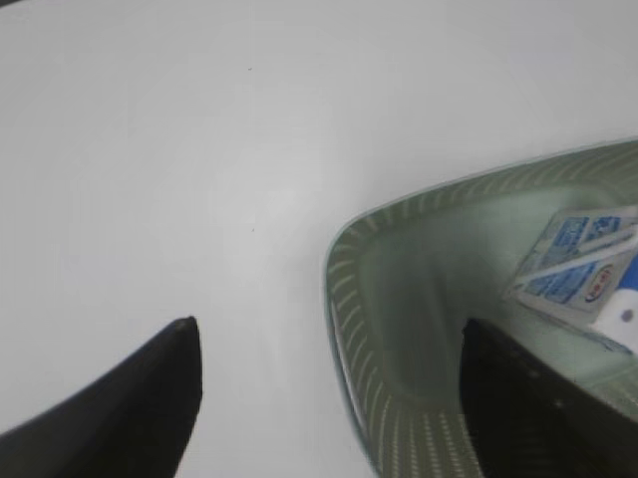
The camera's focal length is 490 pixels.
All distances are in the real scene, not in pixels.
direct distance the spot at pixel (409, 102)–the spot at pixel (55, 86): 235 mm
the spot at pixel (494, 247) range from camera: 300 mm
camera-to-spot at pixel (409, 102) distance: 320 mm
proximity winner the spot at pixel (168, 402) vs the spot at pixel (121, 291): the spot at pixel (168, 402)
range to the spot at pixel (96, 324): 335 mm
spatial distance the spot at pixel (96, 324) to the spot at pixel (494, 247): 266 mm
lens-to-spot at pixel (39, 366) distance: 336 mm
